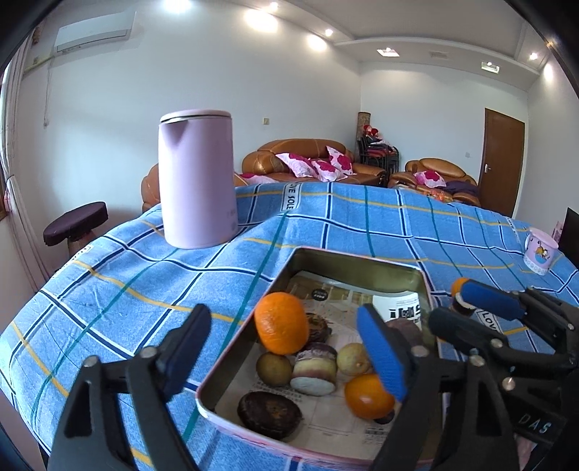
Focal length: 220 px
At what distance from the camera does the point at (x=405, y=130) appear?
The distance from the camera to the point at (x=405, y=130) is 10.9 feet.
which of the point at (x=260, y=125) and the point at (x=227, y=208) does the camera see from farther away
Between the point at (x=260, y=125) and the point at (x=227, y=208), the greater distance from the camera belongs to the point at (x=260, y=125).
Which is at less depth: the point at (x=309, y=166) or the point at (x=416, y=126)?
Comparing how far the point at (x=309, y=166) and the point at (x=416, y=126) are from the camera, the nearer is the point at (x=309, y=166).
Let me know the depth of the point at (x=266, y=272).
From the lens, the point at (x=266, y=272) is about 0.9 feet away.
